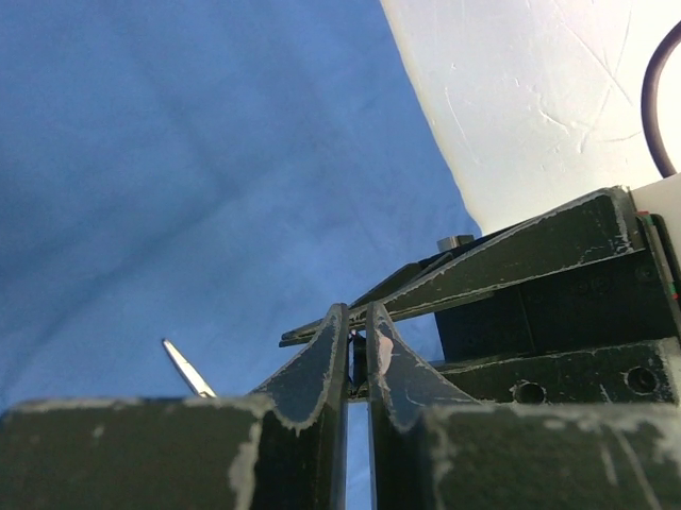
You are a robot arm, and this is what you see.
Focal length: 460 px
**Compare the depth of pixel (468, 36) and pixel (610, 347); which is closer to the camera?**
Pixel (610, 347).

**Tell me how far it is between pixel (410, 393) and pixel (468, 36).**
616 mm.

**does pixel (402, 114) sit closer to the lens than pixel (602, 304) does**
No.

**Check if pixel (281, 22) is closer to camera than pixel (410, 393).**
No.

